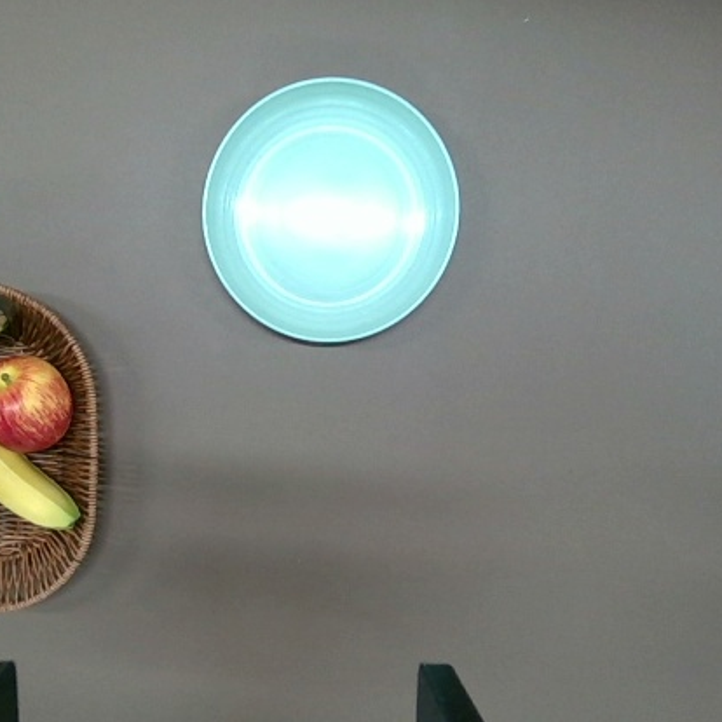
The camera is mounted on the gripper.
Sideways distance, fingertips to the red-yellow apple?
Just about 17.4 cm to the left.
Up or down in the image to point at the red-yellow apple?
Shift up.
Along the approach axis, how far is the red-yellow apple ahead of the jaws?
Looks like 34.9 cm.
